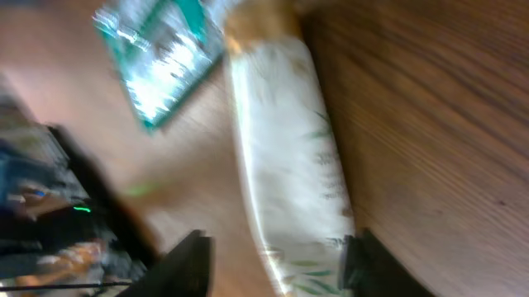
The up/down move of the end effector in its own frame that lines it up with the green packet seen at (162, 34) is 6.5 cm up.
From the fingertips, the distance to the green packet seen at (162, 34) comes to 21.7 cm.
